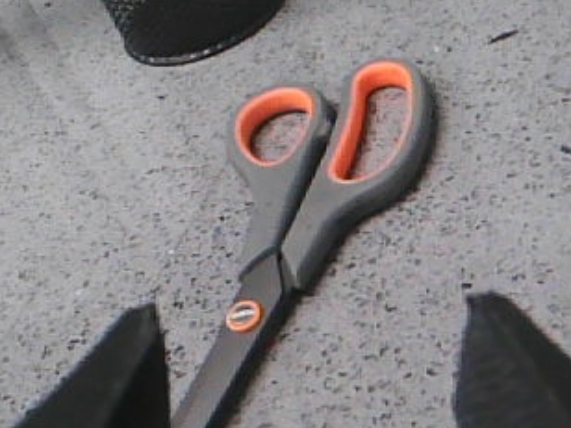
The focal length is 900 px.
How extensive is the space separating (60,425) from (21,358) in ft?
0.735

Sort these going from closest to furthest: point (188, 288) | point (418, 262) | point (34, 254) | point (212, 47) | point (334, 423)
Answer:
point (334, 423)
point (418, 262)
point (188, 288)
point (34, 254)
point (212, 47)

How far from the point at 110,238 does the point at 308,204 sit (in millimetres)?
79

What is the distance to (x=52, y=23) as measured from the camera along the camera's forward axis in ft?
1.553

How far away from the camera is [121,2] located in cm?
39.4

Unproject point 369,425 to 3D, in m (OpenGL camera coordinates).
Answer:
(0.022, -0.054, -0.239)

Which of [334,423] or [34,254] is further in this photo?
[34,254]

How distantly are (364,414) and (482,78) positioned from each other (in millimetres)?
141

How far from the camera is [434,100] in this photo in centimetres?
32.6

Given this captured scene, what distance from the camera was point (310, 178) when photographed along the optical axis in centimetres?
30.9

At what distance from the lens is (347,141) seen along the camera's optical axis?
313mm

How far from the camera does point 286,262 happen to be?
0.930 ft

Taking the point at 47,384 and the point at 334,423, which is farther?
the point at 47,384

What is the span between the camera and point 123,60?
1.382 feet

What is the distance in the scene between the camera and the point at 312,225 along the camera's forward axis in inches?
11.29

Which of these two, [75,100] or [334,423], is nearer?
[334,423]

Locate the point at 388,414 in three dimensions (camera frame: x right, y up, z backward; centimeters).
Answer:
(2.7, -5.1, -24.0)

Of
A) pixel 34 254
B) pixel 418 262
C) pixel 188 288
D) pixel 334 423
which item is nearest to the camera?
pixel 334 423

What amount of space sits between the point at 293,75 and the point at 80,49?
0.129 metres

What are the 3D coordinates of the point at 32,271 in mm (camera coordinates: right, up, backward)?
(-89, -20, -330)

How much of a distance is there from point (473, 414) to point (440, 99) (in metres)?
0.230

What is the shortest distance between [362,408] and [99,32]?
0.274 metres

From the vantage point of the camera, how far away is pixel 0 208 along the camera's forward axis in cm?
36.5
